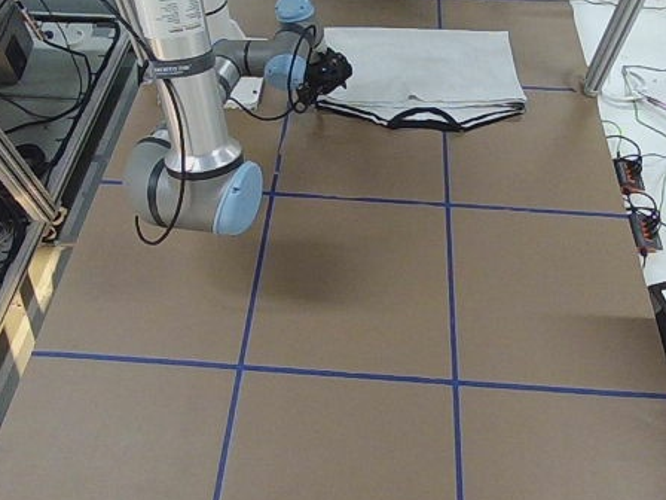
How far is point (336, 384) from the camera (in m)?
1.00
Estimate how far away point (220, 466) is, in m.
0.93
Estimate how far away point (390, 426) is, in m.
0.96
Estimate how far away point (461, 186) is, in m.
1.27
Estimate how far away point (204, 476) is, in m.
0.92
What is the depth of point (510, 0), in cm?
168.7
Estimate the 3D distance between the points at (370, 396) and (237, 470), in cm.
25.9
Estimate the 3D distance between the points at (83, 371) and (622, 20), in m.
1.35
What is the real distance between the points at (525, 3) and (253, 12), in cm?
82.4
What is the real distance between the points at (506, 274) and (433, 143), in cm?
38.2
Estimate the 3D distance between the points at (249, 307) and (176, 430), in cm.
25.6
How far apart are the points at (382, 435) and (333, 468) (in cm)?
10.0
